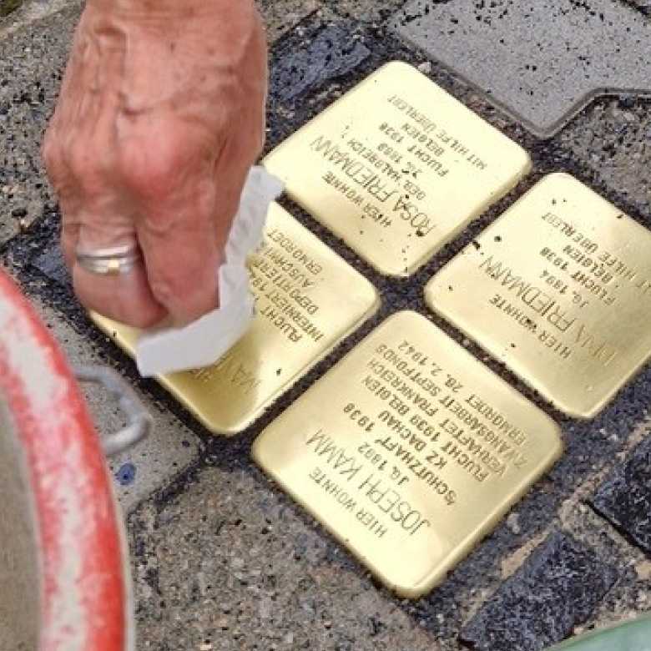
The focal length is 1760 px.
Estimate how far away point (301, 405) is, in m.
0.694
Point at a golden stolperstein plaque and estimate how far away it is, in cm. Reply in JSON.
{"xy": [408, 452], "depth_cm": 68.2}
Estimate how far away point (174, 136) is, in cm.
57.4
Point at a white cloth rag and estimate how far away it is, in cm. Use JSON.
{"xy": [231, 293], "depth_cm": 66.2}
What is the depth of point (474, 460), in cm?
68.1
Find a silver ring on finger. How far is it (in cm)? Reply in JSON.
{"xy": [109, 259], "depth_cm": 60.4}
